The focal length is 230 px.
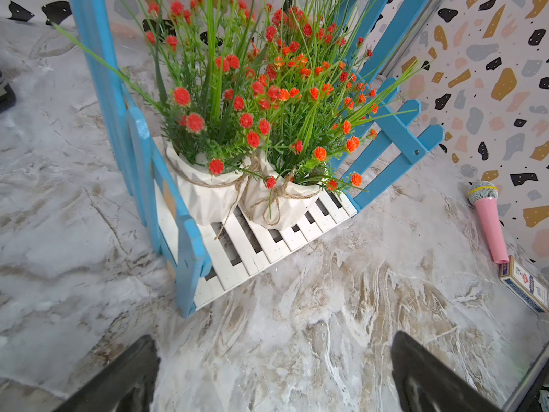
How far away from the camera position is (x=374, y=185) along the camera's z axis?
1.105 ft

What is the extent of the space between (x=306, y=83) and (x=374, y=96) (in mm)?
79

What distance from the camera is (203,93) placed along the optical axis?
17.7 cm

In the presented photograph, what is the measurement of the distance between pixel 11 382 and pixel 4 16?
1.537ft

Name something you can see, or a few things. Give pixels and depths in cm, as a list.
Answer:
- card box [524, 285]: 42.6 cm
- pink toy microphone [489, 221]: 48.3 cm

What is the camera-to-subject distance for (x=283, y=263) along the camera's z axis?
300 millimetres

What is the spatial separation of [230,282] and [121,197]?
0.158 m

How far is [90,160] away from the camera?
278 mm

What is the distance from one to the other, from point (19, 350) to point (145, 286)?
96 mm

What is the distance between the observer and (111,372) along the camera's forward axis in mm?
69

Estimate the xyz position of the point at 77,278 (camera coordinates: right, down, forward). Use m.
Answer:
(-0.187, 0.065, 0.217)

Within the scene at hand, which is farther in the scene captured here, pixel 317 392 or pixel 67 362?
pixel 317 392

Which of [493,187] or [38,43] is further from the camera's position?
[493,187]

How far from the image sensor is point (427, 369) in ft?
0.231

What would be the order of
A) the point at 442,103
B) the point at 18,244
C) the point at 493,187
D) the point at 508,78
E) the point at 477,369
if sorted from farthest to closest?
1. the point at 442,103
2. the point at 508,78
3. the point at 493,187
4. the point at 477,369
5. the point at 18,244

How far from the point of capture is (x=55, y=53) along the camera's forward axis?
336 mm

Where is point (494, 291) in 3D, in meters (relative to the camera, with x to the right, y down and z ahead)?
(0.404, 0.146, 0.417)

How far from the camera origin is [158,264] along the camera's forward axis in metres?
0.247
